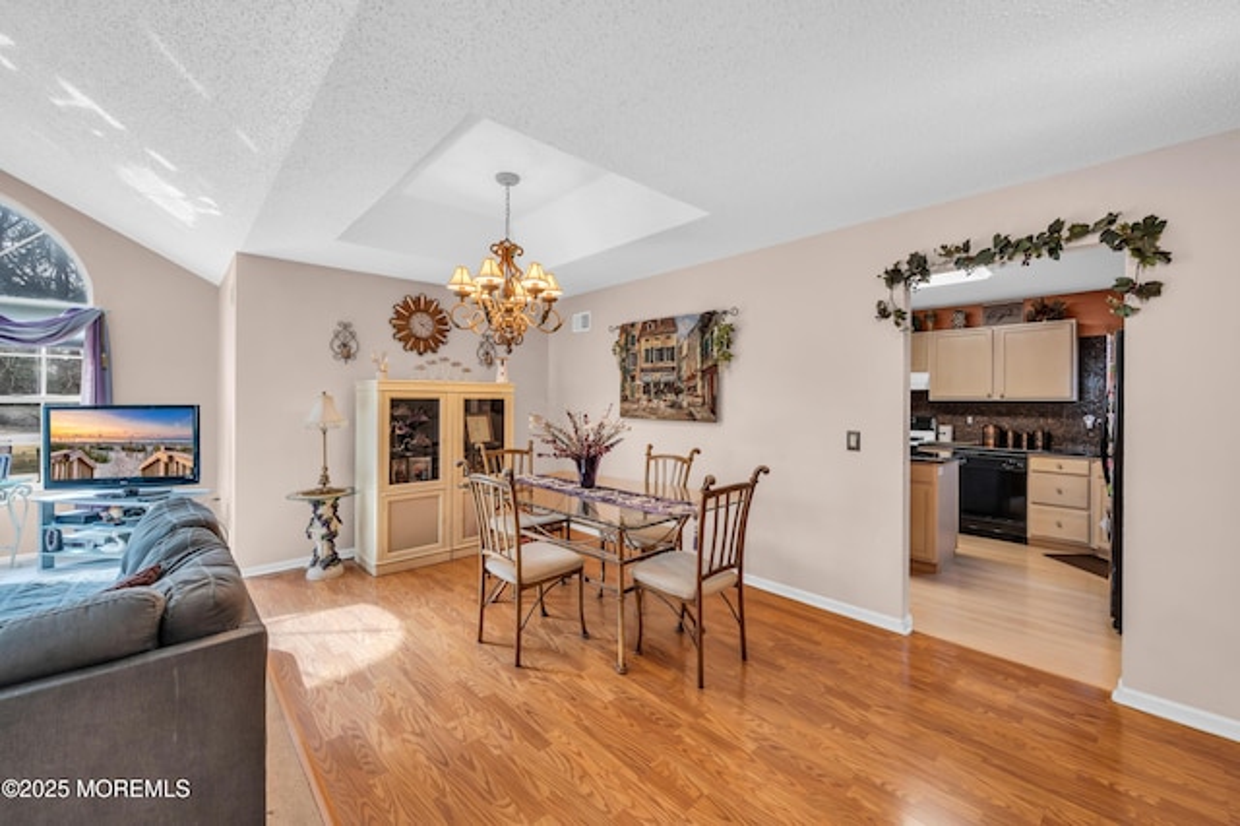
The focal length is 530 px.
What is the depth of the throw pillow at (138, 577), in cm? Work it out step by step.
Edges: (107, 590), (162, 568)
Real span ≈ 18.8 cm
Span in the image = √((162 − 107)² + (590 − 568)²) = 59 px
Depth = focal length × real span / span in the image = 530 × 18.8 / 59 = 168.9 cm
